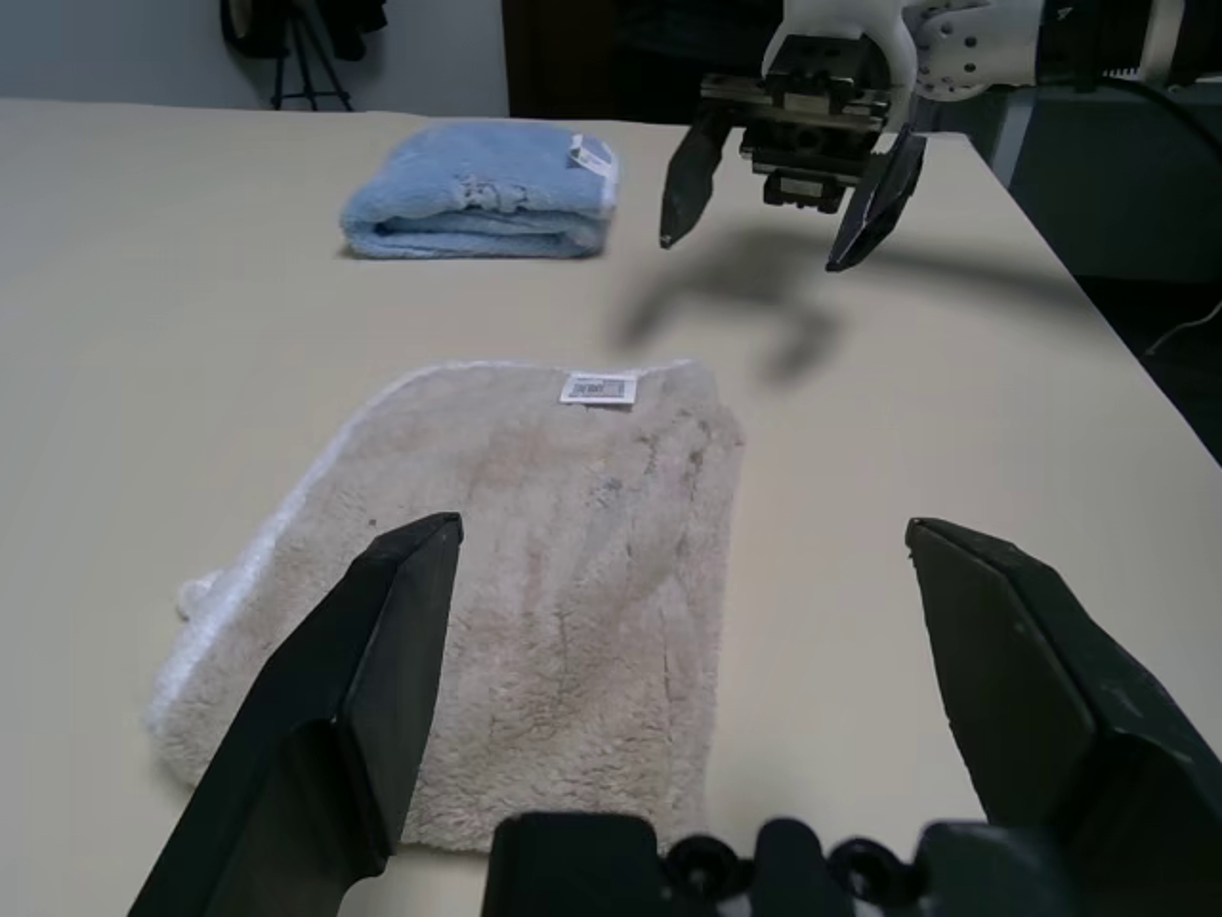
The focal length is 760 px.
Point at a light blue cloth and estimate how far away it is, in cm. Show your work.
Position in the image: (482, 190)
Edge pixels: (359, 190), (615, 190)
Size in the image = 615 - 359 = 256 px
Real size ≈ 15.2 cm
Depth = focal length * real size / size in the image = 760 * 15.2 / 256 = 45.1 cm
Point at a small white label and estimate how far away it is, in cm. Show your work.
Position in the image: (583, 390)
Edge pixels: (564, 387), (635, 390)
Size in the image = sqrt((635 - 564)^2 + (390 - 387)^2) = 71 px
Real size ≈ 2.4 cm
Depth = focal length * real size / size in the image = 760 * 2.4 / 71 = 25.7 cm
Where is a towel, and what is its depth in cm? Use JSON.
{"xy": [579, 669], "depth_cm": 18.0}
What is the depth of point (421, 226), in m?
0.446
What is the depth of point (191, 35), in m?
2.030
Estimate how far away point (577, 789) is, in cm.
17.1
